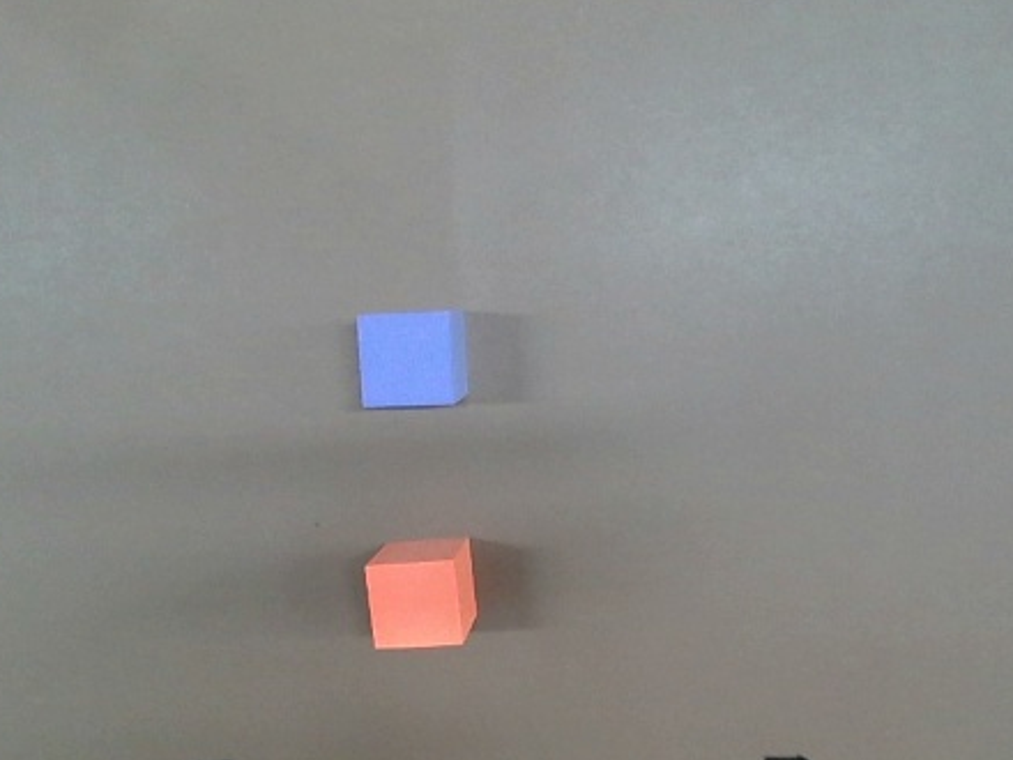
I'm about to grab the orange block at (422, 595). How wide is it? [cm] No need to be exact. Digits only.
Answer:
7
Please work out how wide the purple block at (408, 355) is. [cm] No need to be exact. Digits only.
Answer:
7
What's the camera depth reading for the purple block at (408, 355)? [cm] No need to be exact. Digits only.
Answer:
57
